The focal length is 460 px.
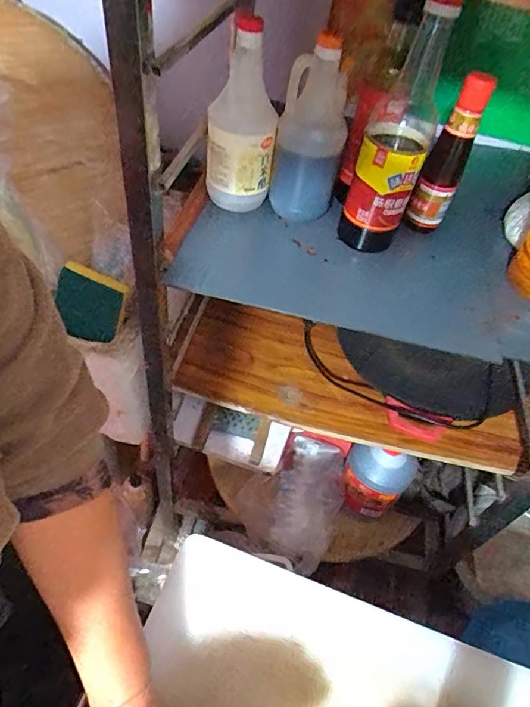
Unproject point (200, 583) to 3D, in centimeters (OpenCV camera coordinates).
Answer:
(-7.0, 25.0, 49.9)

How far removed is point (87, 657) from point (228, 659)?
163 mm

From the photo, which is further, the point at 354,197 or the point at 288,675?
the point at 354,197

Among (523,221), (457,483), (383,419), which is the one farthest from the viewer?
(457,483)

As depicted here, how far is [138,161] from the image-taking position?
455 millimetres

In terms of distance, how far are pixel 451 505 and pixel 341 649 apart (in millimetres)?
577

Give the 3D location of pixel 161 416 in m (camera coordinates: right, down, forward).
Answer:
(-0.175, 0.106, 0.775)

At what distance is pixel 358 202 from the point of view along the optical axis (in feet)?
1.861

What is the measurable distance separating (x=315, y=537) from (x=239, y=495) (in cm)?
19.2

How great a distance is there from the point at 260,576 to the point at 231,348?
0.489 metres

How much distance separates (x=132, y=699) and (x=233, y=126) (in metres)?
0.574

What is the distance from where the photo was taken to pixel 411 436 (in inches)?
32.03

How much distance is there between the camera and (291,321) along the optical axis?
0.965 meters

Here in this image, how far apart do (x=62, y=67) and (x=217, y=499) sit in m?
0.888

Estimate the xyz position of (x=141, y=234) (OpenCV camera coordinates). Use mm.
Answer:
(-143, -137, 530)

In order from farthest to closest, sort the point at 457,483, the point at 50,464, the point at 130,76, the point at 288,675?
1. the point at 457,483
2. the point at 288,675
3. the point at 130,76
4. the point at 50,464

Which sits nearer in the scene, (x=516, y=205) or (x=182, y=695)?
(x=182, y=695)

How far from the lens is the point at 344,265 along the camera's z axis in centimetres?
59.5

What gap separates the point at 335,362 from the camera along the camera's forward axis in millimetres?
910

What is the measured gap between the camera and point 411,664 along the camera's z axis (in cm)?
47.3

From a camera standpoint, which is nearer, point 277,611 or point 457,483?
point 277,611

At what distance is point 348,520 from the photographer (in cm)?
105.6

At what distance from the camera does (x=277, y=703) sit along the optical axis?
44.5cm
